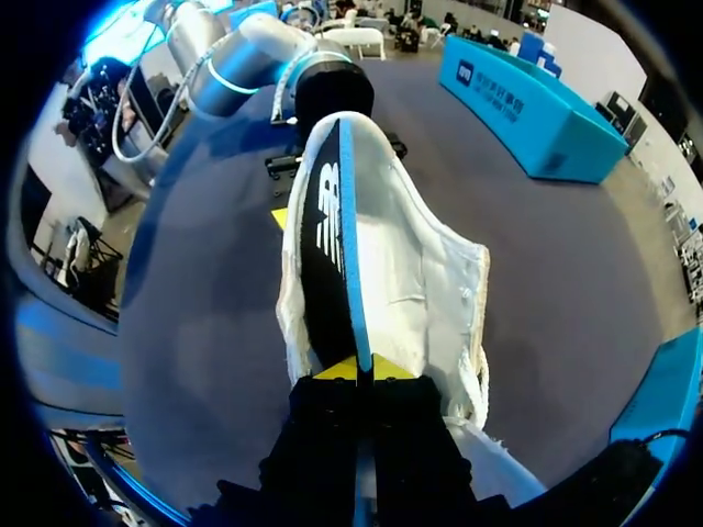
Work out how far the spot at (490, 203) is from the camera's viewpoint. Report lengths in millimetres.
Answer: 246
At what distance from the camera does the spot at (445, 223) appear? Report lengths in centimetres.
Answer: 23.2
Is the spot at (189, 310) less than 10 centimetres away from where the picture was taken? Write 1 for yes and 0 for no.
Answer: 0
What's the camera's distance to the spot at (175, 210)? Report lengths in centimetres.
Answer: 24.5
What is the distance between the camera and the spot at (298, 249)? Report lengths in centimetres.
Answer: 11.4
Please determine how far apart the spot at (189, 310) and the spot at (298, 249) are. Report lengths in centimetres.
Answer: 17.7
